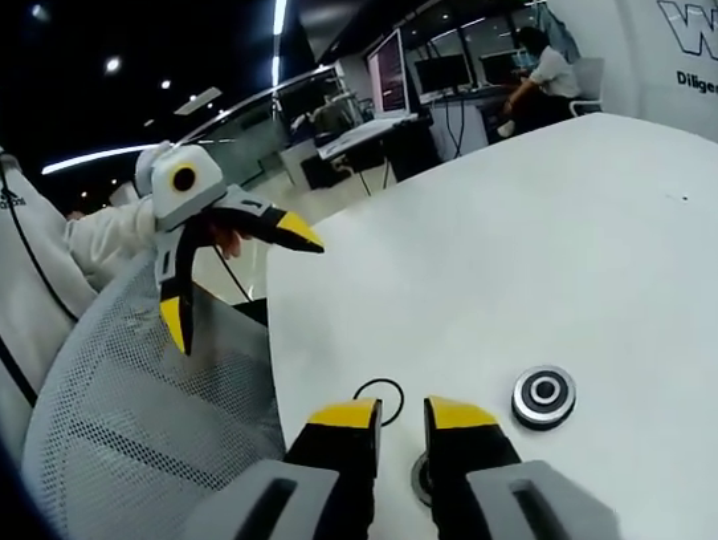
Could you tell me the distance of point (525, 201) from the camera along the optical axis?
339 mm

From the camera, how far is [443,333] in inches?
9.04

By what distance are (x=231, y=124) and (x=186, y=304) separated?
5.377 m

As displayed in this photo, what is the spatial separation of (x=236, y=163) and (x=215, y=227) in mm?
5138

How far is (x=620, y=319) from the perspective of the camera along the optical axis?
0.150 metres

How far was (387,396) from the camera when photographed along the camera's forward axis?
203 mm

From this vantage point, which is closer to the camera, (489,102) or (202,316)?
(202,316)

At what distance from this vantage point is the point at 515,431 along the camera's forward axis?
13.7 cm

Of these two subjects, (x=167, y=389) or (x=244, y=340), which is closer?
(x=167, y=389)

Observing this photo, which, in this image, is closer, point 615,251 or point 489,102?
point 615,251

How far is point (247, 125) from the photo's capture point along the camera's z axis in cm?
432.3

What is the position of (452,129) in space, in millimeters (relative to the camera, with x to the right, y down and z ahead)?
(711, -1115, 1930)

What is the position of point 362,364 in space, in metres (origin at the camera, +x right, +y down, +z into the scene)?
(0.002, 0.083, 0.239)

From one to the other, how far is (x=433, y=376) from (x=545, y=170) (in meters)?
0.419

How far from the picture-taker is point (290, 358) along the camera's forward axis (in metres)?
0.281

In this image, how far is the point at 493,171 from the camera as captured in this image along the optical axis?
17.96 inches

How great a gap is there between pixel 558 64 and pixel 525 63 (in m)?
0.487
